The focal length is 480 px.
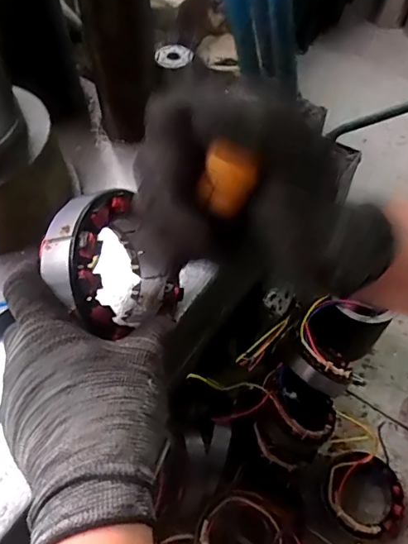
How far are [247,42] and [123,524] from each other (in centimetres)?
55.8

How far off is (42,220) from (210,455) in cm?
37.4

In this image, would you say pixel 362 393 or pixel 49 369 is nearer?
pixel 49 369

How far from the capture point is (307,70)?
144.0cm

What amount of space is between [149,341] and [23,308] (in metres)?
0.077

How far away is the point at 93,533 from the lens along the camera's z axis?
208mm

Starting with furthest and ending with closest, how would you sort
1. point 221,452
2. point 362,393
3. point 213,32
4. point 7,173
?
point 213,32
point 362,393
point 221,452
point 7,173

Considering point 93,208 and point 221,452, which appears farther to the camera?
point 221,452

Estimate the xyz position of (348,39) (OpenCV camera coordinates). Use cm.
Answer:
(44.5, -72.0, 145.4)

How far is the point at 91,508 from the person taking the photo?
0.702ft

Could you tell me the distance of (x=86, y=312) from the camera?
11.58 inches

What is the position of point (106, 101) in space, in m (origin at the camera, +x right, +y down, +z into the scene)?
(-0.101, -0.176, 0.486)

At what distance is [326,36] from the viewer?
145.8 centimetres

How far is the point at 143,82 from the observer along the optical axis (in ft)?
1.513

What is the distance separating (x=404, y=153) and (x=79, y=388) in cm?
113.6

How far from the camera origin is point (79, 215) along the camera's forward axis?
11.88 inches

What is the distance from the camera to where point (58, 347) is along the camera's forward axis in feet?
0.873

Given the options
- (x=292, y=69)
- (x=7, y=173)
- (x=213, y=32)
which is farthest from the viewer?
(x=213, y=32)

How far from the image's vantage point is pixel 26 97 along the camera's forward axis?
41.1 centimetres

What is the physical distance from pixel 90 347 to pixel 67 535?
9.4 centimetres

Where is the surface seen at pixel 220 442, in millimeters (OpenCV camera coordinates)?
(21, 220, 618)

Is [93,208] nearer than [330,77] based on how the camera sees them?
Yes

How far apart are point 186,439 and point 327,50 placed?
1.263 meters
